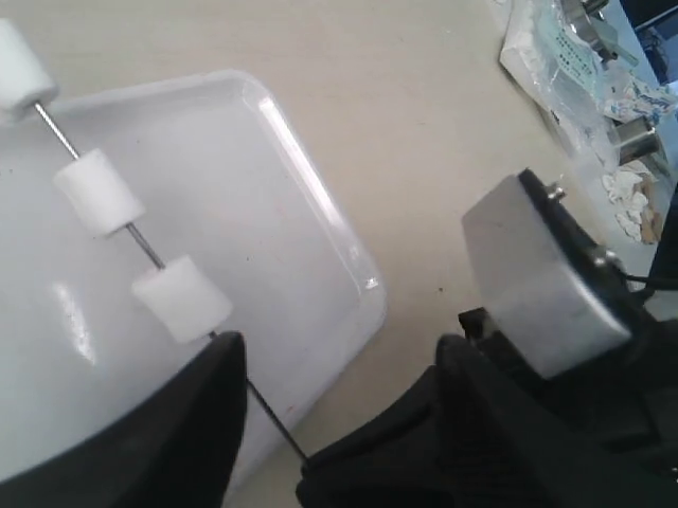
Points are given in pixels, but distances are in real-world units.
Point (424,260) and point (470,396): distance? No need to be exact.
34 cm
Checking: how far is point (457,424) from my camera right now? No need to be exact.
10 cm
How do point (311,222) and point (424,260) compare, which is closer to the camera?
point (311,222)
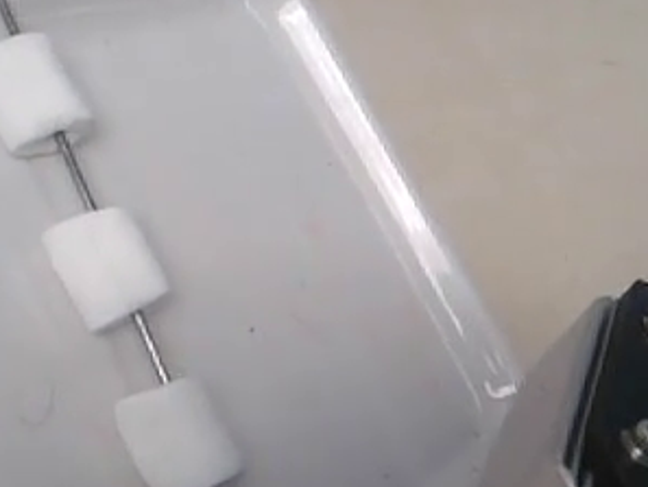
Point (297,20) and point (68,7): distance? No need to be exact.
8 cm
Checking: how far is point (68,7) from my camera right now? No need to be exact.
30 cm
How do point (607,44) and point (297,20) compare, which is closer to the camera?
point (297,20)
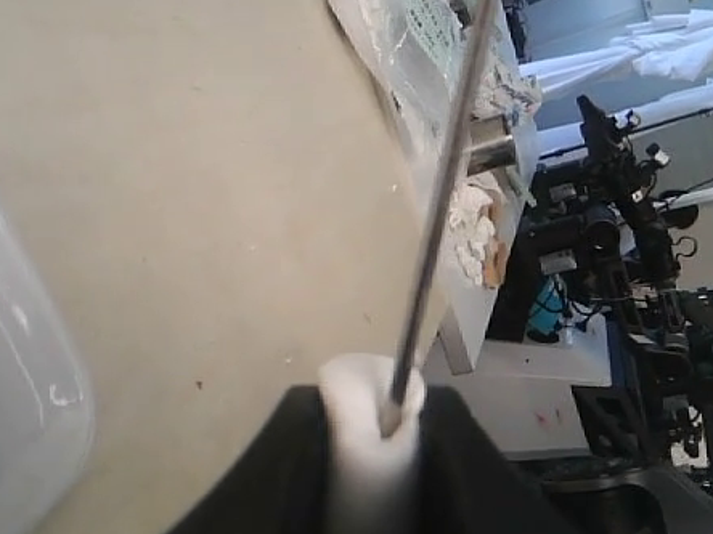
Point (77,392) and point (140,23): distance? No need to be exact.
21 cm
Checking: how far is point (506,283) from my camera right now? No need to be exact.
151 cm
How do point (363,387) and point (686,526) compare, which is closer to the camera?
point (363,387)
